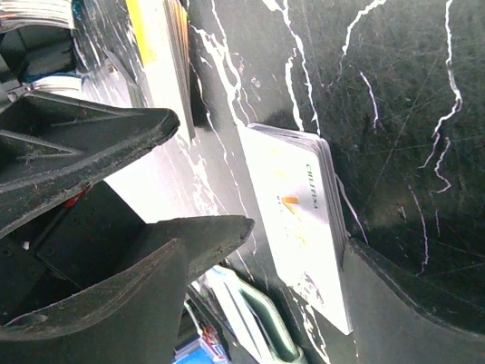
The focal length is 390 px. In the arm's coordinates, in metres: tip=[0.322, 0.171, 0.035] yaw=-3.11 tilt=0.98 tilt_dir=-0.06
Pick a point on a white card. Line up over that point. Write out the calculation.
White card: pixel (297, 218)
Where the gripper would land: (305, 222)
Offset right in the image ≈ -0.005 m
Offset up in the image ≈ -0.002 m
Image right, in the arm's axes = (cos(yaw), sin(yaw)) = (cos(-3.11), sin(-3.11)) = (-1.000, -0.032)
Image up, in the arm's axes = (-sin(yaw), cos(yaw)) = (0.032, -1.000)
Move = offset right × image right + offset up × image up = -0.005 × (-1.000, -0.032) + (-0.002) × (0.032, -1.000) = (0.005, 0.002) m
New position = tip + move = (0.322, 0.171) + (0.005, 0.002) = (0.327, 0.173) m
Distance to move = √(0.005² + 0.002²) = 0.005 m
Lined up to begin with (within 0.02 m)? 0.005 < 0.02, so yes
